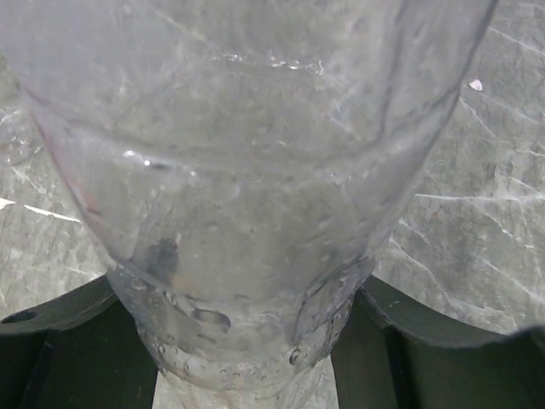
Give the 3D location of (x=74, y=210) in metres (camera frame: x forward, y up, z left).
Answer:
(0.300, -0.005, 0.157)

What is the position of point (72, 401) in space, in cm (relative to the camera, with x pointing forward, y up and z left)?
(7.2, -3.8, 3.8)

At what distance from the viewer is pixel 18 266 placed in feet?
0.961

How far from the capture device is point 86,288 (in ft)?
0.316

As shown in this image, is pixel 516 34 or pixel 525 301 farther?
pixel 516 34

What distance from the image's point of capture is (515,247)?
247 millimetres

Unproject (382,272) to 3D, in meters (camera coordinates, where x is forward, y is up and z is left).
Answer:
(0.254, -0.045, -0.072)

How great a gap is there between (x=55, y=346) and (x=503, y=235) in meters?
0.264

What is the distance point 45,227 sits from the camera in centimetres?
29.8

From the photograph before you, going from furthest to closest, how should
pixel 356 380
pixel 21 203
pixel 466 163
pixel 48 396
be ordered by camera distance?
pixel 21 203
pixel 466 163
pixel 356 380
pixel 48 396

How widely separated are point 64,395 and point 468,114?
0.290m

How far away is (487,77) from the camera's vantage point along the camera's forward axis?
11.02 inches

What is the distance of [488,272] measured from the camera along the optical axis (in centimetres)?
24.5

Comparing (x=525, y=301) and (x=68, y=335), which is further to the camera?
(x=525, y=301)

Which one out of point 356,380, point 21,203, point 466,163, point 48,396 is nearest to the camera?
point 48,396

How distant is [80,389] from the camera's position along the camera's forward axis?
74mm

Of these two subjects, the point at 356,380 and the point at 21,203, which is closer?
the point at 356,380

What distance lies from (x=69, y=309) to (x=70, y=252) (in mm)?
237

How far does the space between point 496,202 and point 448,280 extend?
6.3cm

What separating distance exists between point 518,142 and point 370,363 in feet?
0.804

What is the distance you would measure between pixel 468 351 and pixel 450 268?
0.225m

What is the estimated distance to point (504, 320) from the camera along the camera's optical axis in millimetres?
237

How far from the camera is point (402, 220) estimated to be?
26.1 centimetres
